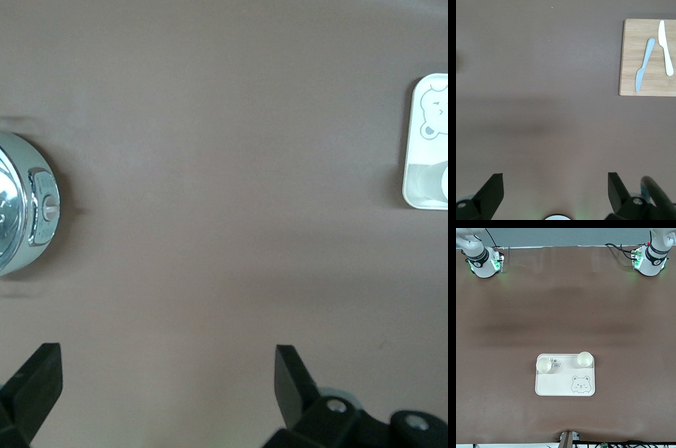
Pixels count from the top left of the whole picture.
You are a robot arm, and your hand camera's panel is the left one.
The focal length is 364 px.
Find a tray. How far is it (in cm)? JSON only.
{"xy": [408, 167], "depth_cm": 60.9}
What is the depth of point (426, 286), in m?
0.636
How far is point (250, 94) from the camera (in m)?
0.610
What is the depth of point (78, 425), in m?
0.693
